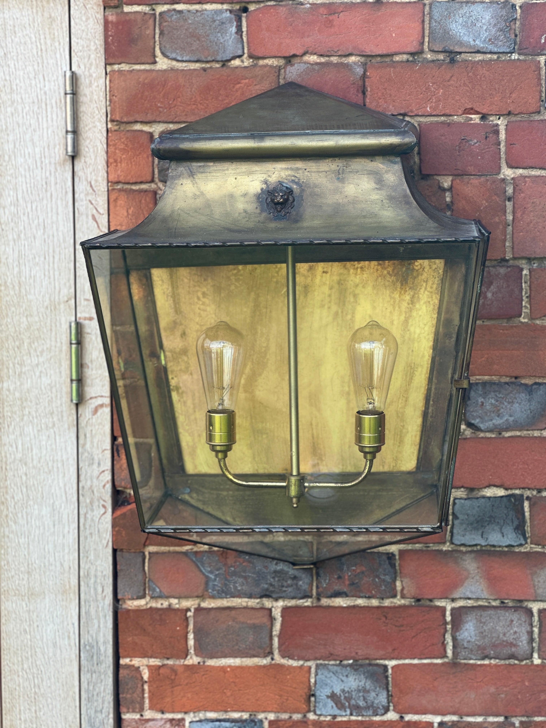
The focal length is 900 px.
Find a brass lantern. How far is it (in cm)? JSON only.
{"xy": [289, 334], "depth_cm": 99.9}
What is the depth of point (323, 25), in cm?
112.1
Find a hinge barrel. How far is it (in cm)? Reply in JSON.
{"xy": [71, 112], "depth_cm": 116.3}
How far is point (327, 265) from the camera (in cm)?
99.9
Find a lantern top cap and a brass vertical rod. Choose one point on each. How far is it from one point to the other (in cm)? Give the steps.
Lantern top cap: at (289, 128), depth ≈ 98.5 cm
Brass vertical rod: at (292, 357), depth ≈ 100.4 cm
Offset in the image plane ≈ 24.9 cm
Depth offset = 100.4 - 98.5 = 1.9 cm
Total distance = √(offset in the image plane² + depth offset²) = √(24.9² + 1.9²) = 25.0 cm
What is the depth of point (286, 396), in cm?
104.1
